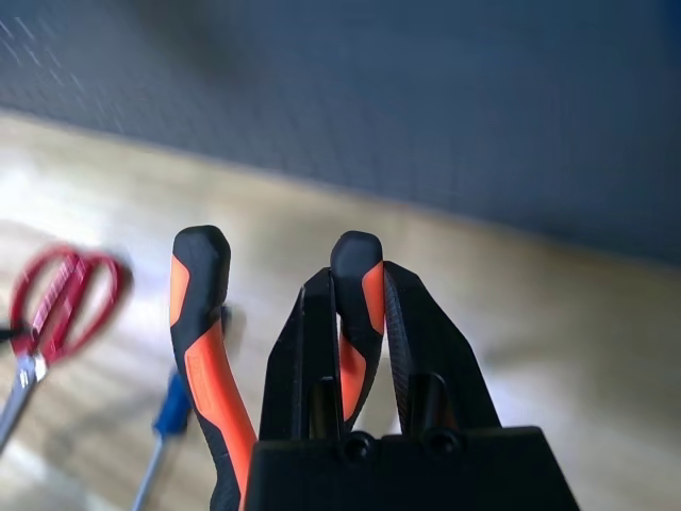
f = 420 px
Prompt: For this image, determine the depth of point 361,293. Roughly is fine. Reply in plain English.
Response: About 5 inches.

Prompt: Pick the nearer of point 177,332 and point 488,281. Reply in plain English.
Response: Point 177,332, by the look of it.

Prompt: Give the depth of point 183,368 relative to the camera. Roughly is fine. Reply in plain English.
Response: I'd say 5 inches.

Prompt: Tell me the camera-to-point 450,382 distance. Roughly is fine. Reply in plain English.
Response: Close to 3 inches.

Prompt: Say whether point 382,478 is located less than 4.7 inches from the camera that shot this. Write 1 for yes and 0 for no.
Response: 1

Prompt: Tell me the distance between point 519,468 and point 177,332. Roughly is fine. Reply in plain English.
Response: I get 4 inches.

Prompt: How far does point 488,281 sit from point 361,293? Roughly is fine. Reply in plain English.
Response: Roughly 6 inches.

